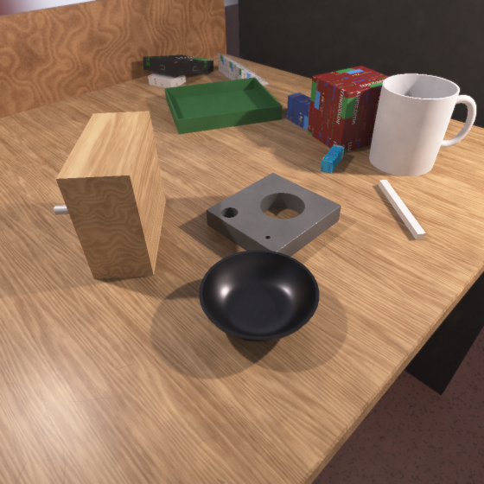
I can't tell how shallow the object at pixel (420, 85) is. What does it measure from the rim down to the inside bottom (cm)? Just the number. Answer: 10
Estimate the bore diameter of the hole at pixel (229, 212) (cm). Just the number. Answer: 2
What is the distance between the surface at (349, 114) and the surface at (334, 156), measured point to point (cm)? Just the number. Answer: 7
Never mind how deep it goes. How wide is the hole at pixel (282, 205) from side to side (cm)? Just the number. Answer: 5
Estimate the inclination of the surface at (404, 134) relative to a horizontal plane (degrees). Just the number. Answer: 89
